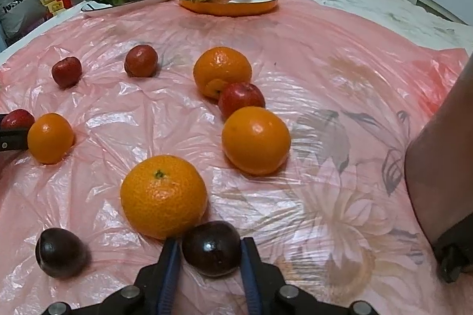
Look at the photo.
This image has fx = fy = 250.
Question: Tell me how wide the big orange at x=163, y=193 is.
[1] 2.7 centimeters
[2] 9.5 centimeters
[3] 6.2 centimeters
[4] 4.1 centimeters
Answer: 4

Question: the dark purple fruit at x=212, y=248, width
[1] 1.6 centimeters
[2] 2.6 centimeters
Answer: 2

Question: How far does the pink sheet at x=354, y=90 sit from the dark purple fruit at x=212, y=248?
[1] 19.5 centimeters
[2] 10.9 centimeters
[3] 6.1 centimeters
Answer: 1

